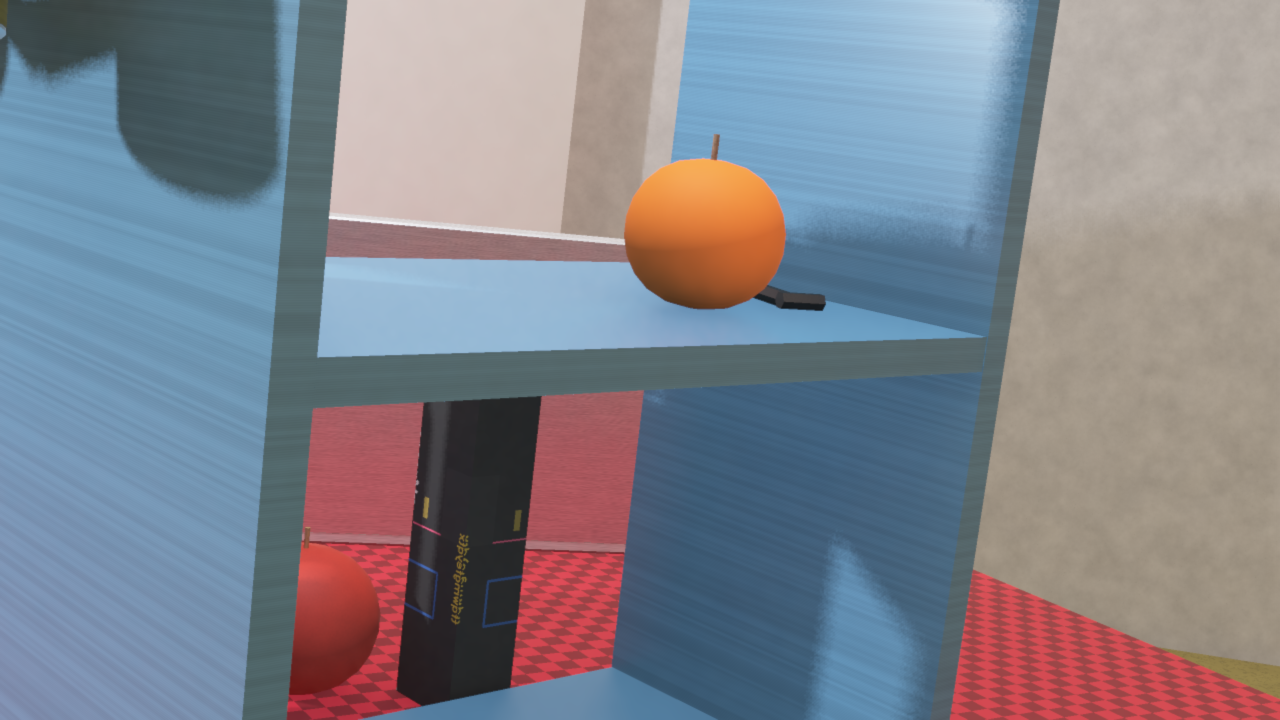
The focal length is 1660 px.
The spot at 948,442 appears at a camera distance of 688 mm.
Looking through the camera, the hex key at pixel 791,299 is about 686 mm away.
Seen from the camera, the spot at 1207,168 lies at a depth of 3152 mm.
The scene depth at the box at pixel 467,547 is 773 mm.
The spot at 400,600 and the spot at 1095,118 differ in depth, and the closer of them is the spot at 400,600.
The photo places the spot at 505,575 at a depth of 792 mm.
